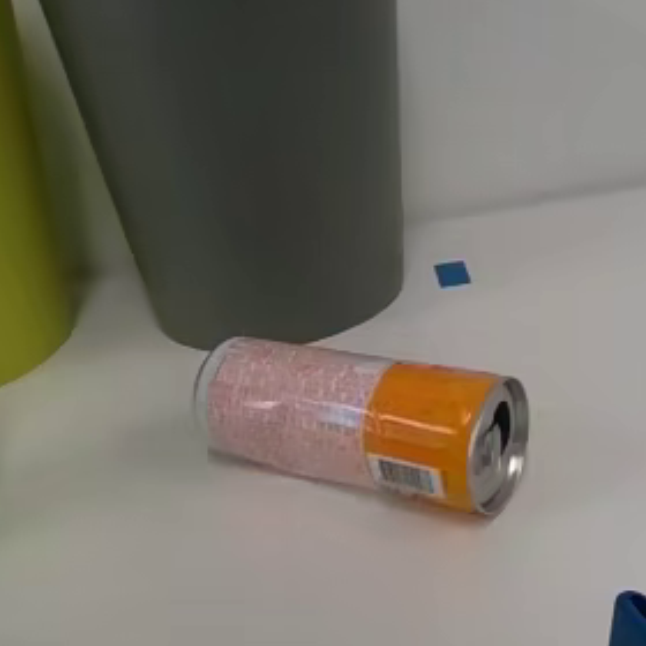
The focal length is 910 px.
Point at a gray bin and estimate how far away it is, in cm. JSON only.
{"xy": [241, 104], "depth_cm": 43.6}
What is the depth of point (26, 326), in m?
0.531
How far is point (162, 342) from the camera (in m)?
0.542
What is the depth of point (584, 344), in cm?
45.4
